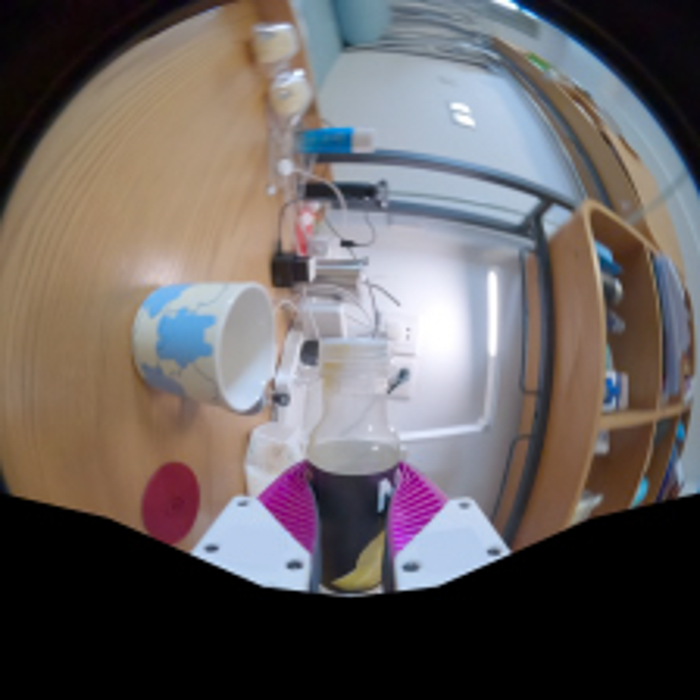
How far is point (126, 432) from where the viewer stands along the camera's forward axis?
0.438 ft

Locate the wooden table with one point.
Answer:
(110, 220)

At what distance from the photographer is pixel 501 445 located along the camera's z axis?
0.54 metres

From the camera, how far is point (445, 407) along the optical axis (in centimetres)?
56.1

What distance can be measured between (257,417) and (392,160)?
19.19 inches

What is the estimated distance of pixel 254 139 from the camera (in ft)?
0.79

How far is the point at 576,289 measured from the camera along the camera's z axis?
35.5 centimetres

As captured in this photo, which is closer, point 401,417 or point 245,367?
point 245,367

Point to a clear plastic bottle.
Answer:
[351, 423]

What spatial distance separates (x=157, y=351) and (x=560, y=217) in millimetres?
929

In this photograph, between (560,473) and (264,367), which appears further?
(560,473)

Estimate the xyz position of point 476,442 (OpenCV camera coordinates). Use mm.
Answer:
(283, 212, 548)

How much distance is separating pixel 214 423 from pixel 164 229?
200 mm

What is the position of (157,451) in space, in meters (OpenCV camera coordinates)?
(-0.157, 0.084, 0.167)

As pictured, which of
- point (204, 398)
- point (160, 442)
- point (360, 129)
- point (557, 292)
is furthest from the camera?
point (557, 292)

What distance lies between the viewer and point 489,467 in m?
0.54

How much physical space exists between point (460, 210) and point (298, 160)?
40.5 centimetres

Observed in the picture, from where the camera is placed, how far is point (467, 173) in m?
0.40

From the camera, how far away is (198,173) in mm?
172
